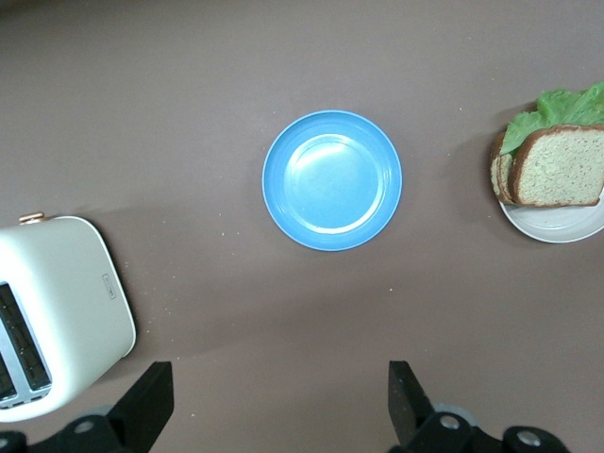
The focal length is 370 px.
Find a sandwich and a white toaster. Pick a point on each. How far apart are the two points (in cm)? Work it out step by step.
Sandwich: pixel (548, 153), depth ≈ 47.6 cm
White toaster: pixel (66, 316), depth ≈ 42.6 cm
Offset in the image plane ≈ 63.3 cm
Depth offset = 47.6 - 42.6 = 5.0 cm
Distance = sqrt(offset in the image plane^2 + depth offset^2) = sqrt(63.3^2 + 5.0^2) = 63.5 cm
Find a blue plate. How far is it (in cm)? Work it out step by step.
Position in the image: (332, 175)
Edges: (282, 131), (380, 229)
Apparent span = sqrt((380 - 282)^2 + (229 - 131)^2) = 139 px
Actual span ≈ 20.0 cm
Depth = focal length * actual span / apparent span = 370 * 20.0 / 139 = 53.2 cm
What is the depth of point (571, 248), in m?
0.56
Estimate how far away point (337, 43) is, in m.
0.52
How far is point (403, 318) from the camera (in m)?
0.57
